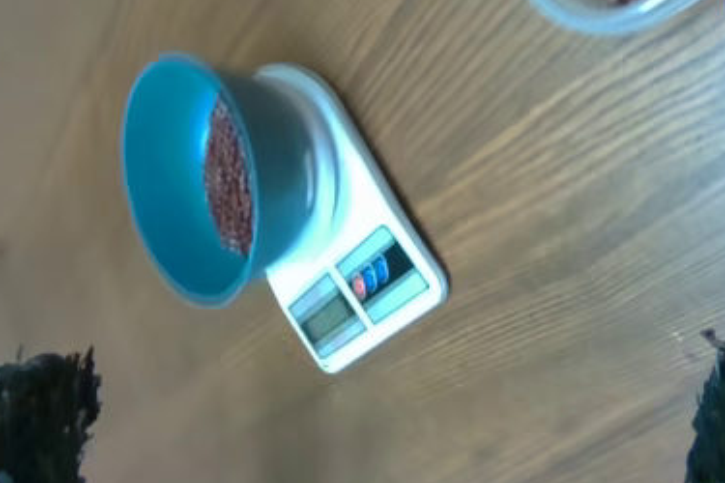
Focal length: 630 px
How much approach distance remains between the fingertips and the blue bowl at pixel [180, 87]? The blue bowl: 363 millimeters.
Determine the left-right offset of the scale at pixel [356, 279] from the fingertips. Probably 33 millimeters to the left.
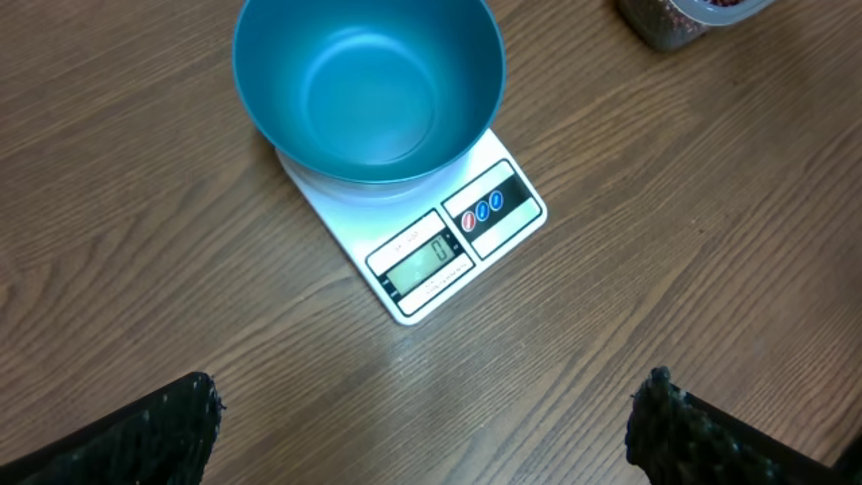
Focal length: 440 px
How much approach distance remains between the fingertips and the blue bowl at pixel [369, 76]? The blue bowl: 279 millimeters.
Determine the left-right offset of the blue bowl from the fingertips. Probably 47 millimeters to the left.
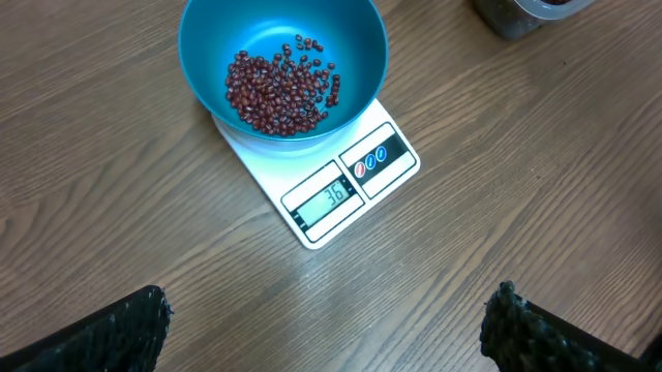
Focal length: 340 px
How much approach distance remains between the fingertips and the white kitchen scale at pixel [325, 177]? The white kitchen scale: 231 millimeters.
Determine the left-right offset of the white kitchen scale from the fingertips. Probably 7 millimeters to the left.
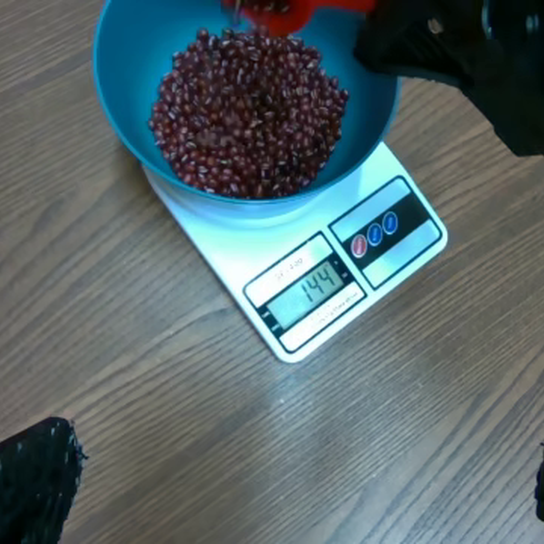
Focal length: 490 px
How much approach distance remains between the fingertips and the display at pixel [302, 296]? The display at pixel [302, 296]: 219 millimeters.
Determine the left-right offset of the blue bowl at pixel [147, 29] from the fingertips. Probably 103 millimeters to the left.
